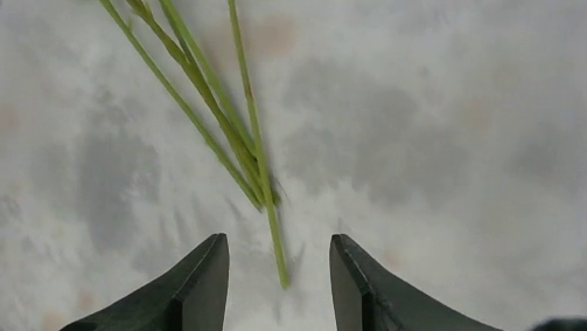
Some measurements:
<question>how much left or right till im lined up with the green stem at (270, 206)
[mm] A rough figure will do. Reply in plain English.</question>
<answer>Looks like 5 mm to the left.</answer>
<question>how much further does the gripper need to advance to be level with the green stem at (270, 206)
[mm] A rough figure will do. Reply in plain English.</question>
<answer>108 mm along the approach axis.</answer>
